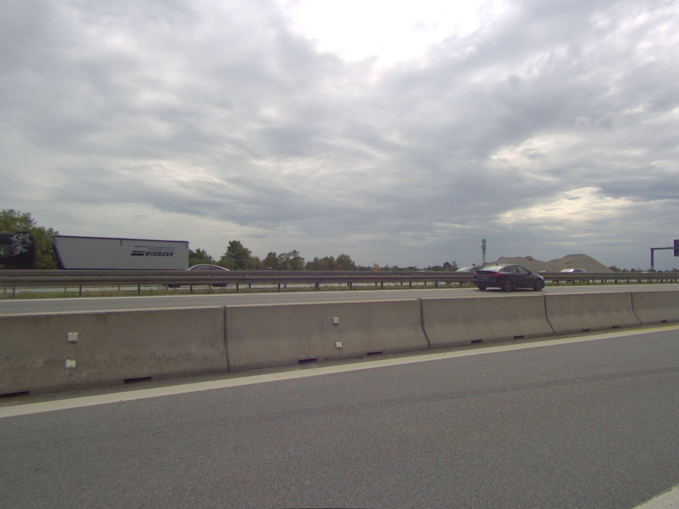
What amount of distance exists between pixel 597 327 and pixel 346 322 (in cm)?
662

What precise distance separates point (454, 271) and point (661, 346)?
528 inches

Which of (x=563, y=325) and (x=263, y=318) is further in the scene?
(x=563, y=325)

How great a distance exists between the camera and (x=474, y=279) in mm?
21058

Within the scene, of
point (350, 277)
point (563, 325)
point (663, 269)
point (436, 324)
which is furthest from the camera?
point (663, 269)

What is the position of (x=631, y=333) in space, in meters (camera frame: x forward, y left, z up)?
(9.16, -6.26, -1.64)

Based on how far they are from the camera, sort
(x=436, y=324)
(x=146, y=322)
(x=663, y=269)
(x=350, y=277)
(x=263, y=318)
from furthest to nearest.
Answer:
(x=663, y=269)
(x=350, y=277)
(x=436, y=324)
(x=263, y=318)
(x=146, y=322)

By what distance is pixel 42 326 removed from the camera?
455 cm

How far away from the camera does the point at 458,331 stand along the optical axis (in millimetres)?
7695

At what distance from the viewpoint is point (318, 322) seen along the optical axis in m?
6.32

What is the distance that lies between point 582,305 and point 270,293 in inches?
412

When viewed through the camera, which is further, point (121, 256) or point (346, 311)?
point (121, 256)

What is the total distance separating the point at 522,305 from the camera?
8887 mm

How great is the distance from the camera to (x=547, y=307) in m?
9.30

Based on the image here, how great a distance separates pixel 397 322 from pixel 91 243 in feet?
101

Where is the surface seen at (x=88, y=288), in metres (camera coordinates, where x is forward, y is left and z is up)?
(17.83, 10.93, -1.41)

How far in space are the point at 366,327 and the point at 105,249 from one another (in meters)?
30.6

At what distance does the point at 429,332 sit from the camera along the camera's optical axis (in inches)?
290

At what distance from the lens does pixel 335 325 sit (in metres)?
6.55

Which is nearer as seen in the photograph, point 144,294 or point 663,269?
point 144,294

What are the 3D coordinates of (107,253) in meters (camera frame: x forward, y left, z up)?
(31.30, 17.68, 0.11)

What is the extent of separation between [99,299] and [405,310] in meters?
10.4

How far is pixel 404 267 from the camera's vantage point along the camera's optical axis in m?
26.6
